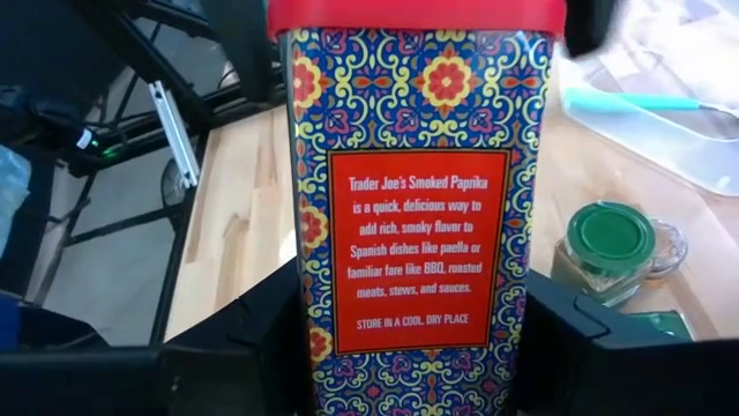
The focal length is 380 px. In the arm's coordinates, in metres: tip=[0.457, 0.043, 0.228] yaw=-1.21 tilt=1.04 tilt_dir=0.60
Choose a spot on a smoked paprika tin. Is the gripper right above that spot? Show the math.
Smoked paprika tin: pixel (417, 198)
Spot straight below the gripper: (404, 269)
Gap right in the picture ~ 0.016 m
Gap up in the picture ~ -0.010 m (measured parallel to the ground, though from here the point appears above the landing spot)
Picture right, in the arm's axes = (cos(yaw), sin(yaw)) = (cos(-1.21), sin(-1.21)) = (0.353, -0.936)
Picture up, in the arm's axes = (-sin(yaw), cos(yaw)) = (0.936, 0.353)
Move = gap right * picture right + gap up * picture up = 0.016 * (0.353, -0.936) + (-0.010) * (0.936, 0.353) = (-0.004, -0.019) m
Target = tip + move = (0.457, 0.043) + (-0.004, -0.019) = (0.453, 0.024) m
Distance to move = sqrt((-0.004)**2 + (-0.019)**2) = 0.019 m
Lined up (within 0.02 m)? 0.019 < 0.02, so yes
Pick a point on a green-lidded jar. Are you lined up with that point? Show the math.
Green-lidded jar: pixel (607, 250)
Spot straight below the gripper: (404, 269)
Gap right in the picture ~ 0.083 m
Gap up in the picture ~ 0.055 m
Picture right, in the arm's axes = (cos(yaw), sin(yaw)) = (cos(-1.21), sin(-1.21)) = (0.353, -0.936)
Picture up, in the arm's axes = (-sin(yaw), cos(yaw)) = (0.936, 0.353)
Move = gap right * picture right + gap up * picture up = 0.083 * (0.353, -0.936) + 0.055 * (0.936, 0.353) = (0.081, -0.058) m
Target = tip + move = (0.457, 0.043) + (0.081, -0.058) = (0.538, -0.015) m
Distance to move = sqrt(0.081**2 + (-0.058)**2) = 0.100 m
Lined up (within 0.02 m)? 0.100 >= 0.02, so no
